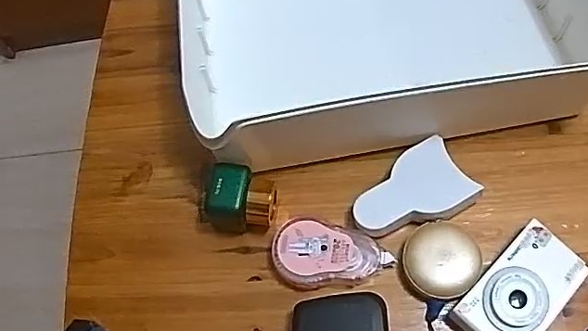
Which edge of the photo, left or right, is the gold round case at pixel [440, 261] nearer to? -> right
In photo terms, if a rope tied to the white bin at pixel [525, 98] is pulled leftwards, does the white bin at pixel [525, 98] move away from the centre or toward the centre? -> toward the centre
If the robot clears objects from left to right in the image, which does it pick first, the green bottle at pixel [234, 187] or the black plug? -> the green bottle
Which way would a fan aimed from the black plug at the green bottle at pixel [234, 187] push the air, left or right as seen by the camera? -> left
